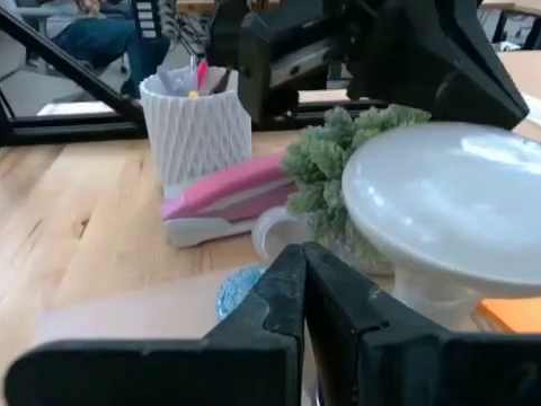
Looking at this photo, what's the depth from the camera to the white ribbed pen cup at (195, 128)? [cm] The camera is 36.7 cm from the white ribbed pen cup at (195, 128).
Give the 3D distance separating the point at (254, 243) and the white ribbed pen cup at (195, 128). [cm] ~13.1 cm
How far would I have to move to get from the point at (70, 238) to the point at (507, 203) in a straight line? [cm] Roughly 37.3 cm.
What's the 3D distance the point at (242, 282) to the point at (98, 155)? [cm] It comes to 36.0 cm.
